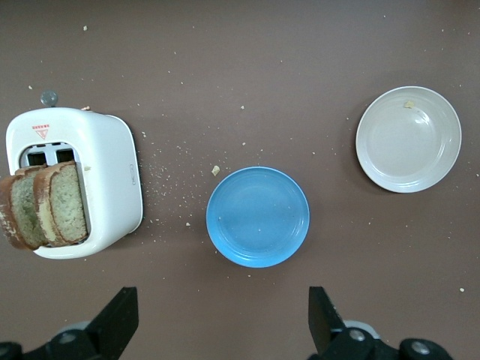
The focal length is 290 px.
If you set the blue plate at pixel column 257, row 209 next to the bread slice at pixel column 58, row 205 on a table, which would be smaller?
bread slice
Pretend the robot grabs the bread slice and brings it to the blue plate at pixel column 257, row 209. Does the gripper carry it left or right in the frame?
right
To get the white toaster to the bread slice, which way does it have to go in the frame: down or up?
down
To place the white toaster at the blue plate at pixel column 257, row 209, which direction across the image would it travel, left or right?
right
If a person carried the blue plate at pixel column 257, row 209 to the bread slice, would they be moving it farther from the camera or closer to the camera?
closer
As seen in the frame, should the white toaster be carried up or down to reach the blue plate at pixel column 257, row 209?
down
